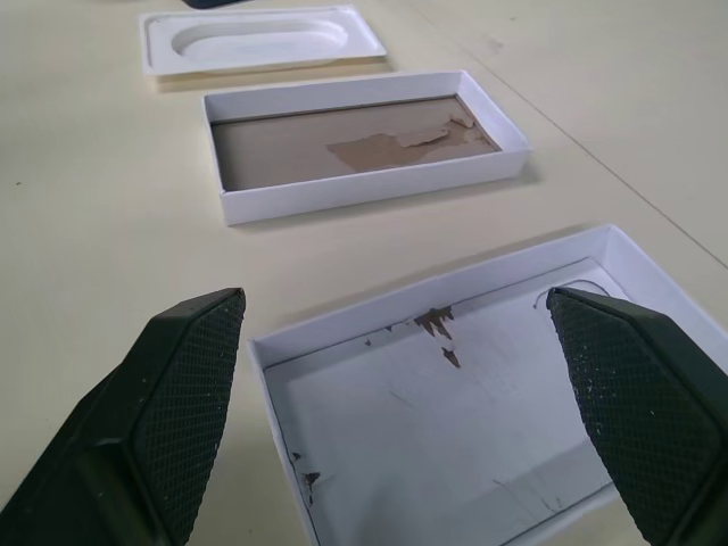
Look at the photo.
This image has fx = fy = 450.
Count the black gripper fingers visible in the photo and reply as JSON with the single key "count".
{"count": 2}
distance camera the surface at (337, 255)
Approx. 22.8 cm
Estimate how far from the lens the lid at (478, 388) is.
Approx. 18.9 cm
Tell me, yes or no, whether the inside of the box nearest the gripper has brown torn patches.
Yes, it does.
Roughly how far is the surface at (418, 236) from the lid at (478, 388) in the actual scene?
Approx. 8.8 cm
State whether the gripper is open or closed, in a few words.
The gripper is open.
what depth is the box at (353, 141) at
Approx. 28.9 cm
